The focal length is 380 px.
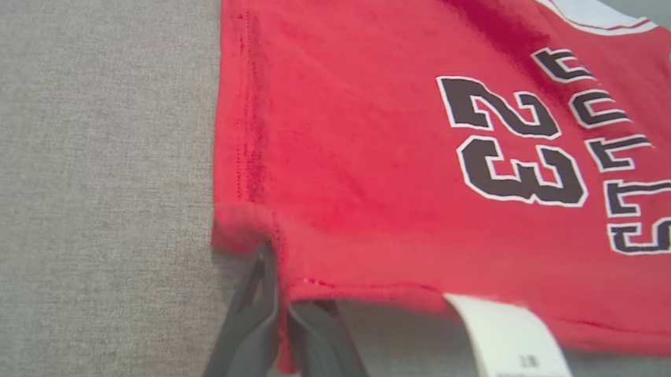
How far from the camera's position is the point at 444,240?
0.21 metres

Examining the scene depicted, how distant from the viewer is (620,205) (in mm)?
253

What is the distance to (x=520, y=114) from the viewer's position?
0.27 meters

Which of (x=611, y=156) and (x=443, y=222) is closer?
(x=443, y=222)

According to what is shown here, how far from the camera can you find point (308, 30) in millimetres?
256

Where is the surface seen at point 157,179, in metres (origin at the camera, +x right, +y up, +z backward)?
(-0.089, 0.005, -0.184)

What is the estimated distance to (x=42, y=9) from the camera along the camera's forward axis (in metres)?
0.23

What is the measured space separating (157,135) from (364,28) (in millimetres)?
163

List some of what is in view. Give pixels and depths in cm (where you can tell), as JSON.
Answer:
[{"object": "white care label", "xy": [525, 373]}, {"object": "red jersey", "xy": [384, 145], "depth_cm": 23.1}]

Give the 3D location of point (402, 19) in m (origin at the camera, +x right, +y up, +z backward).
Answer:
(0.049, 0.124, -0.299)

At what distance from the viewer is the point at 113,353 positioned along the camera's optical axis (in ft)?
0.46

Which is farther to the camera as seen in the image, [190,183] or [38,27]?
[38,27]

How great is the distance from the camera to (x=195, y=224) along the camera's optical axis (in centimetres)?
17.7

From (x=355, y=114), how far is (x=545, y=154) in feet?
0.41

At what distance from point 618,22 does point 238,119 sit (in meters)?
0.36

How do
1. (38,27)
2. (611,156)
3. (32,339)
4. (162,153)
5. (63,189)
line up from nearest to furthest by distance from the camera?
(32,339) → (63,189) → (162,153) → (38,27) → (611,156)

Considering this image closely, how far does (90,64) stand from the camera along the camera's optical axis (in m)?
0.21

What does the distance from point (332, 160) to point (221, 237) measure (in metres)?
0.08
